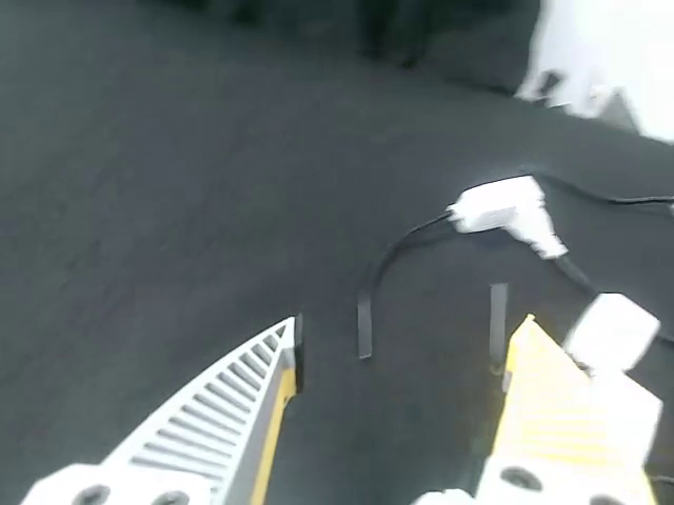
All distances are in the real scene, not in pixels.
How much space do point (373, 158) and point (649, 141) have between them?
28.5 centimetres

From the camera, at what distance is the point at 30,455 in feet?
0.640

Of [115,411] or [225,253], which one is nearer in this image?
[115,411]

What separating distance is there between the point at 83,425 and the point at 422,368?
16.3 centimetres

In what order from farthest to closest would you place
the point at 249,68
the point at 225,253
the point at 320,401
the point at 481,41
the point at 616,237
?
the point at 481,41 → the point at 249,68 → the point at 616,237 → the point at 225,253 → the point at 320,401

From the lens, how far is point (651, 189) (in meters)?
0.400

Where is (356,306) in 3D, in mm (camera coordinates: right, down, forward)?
(18, 35, 271)

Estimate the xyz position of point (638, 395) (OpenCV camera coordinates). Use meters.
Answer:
(0.161, 0.077, 0.246)

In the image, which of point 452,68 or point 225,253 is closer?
point 225,253

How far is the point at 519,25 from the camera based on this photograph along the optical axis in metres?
0.443

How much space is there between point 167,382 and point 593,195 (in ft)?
1.106

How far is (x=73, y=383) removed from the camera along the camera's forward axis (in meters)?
0.216

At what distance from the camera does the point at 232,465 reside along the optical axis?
0.271ft

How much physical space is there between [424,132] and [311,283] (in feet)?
0.599

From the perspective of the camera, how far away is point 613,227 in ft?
1.183

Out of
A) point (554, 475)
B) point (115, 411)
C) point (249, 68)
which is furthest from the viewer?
point (249, 68)

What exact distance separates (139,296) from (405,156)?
0.216 metres

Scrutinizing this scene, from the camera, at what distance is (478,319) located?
0.283 meters

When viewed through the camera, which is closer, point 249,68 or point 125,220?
point 125,220

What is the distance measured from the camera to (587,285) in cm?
31.7

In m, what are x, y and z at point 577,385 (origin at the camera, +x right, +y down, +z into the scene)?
(0.052, 0.029, 0.100)

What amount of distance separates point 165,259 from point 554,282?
0.797ft

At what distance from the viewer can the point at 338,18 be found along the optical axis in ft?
1.446
